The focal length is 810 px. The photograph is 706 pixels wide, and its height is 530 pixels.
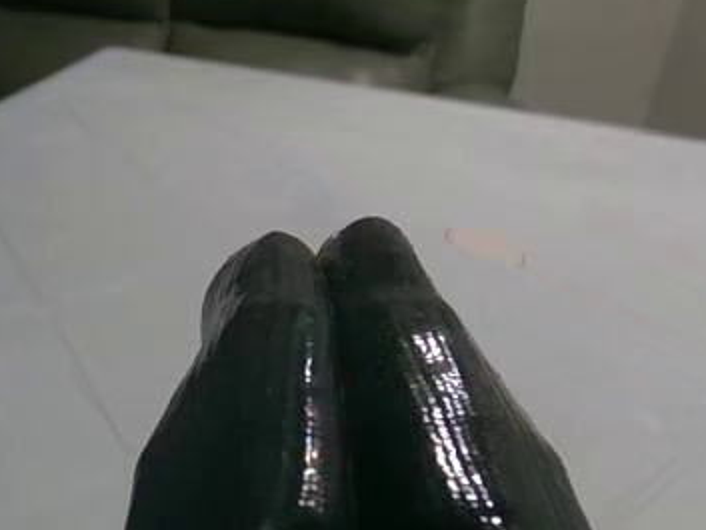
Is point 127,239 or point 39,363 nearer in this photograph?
point 39,363

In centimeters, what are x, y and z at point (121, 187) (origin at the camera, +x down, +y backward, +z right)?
(-5.1, -52.3, -15.4)

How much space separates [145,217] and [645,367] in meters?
0.288

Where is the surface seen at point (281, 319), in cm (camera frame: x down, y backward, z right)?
(0.5, -7.2, -0.7)

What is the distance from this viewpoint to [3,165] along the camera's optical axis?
52.0 cm

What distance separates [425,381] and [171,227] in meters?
0.426

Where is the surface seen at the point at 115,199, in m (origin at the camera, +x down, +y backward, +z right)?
(-0.041, -0.500, -0.152)

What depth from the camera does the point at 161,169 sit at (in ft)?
1.857

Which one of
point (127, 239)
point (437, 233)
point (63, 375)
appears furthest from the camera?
point (437, 233)

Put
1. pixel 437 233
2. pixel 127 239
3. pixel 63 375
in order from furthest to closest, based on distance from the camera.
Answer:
pixel 437 233, pixel 127 239, pixel 63 375

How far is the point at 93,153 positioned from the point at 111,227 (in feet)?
0.444

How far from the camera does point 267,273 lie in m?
0.083

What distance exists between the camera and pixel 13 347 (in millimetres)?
338

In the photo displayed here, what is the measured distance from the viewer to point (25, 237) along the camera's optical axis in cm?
43.3

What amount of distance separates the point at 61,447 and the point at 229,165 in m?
0.348

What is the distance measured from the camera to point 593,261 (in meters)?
0.544

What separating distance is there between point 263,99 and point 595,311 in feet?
1.579

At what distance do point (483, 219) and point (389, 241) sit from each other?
0.498 metres

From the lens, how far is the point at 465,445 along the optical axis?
6.5 centimetres

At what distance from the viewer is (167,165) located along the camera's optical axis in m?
0.578

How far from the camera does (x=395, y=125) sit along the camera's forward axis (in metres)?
0.853

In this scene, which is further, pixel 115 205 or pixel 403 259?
pixel 115 205
